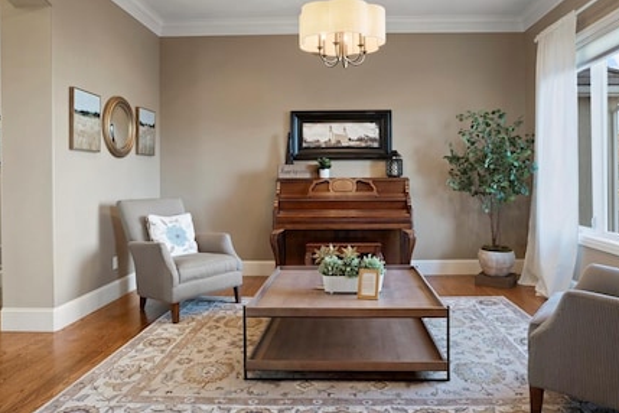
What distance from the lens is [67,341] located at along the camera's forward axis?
9.86 feet

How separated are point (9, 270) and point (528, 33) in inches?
201

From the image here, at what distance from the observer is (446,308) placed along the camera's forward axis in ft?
6.95

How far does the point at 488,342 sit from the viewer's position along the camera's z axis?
8.89 ft

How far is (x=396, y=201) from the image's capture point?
4.32m

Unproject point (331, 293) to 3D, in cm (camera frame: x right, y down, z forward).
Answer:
(13, 50, 251)

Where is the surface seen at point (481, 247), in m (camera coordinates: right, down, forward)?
(1.84, 0.43, 4.50)

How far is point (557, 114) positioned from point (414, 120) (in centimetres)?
146

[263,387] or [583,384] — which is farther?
[263,387]

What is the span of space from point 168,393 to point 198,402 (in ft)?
0.65

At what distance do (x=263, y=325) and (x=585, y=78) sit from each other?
3.39m

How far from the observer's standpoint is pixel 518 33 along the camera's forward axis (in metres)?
4.47

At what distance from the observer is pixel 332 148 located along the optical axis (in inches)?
185

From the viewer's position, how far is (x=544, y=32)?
3.76 meters

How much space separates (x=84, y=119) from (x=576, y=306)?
354cm

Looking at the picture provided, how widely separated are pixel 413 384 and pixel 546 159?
107 inches

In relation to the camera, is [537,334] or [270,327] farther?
[270,327]

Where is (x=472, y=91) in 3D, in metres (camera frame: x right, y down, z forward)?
(1.79, -1.26, 4.56)

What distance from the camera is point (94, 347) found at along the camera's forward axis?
289cm

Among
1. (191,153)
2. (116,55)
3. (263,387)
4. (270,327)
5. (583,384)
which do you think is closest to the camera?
(583,384)

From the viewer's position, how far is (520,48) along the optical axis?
14.7 feet

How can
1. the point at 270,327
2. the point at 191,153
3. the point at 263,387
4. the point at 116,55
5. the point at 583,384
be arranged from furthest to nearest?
1. the point at 191,153
2. the point at 116,55
3. the point at 270,327
4. the point at 263,387
5. the point at 583,384

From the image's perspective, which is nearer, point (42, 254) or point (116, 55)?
point (42, 254)
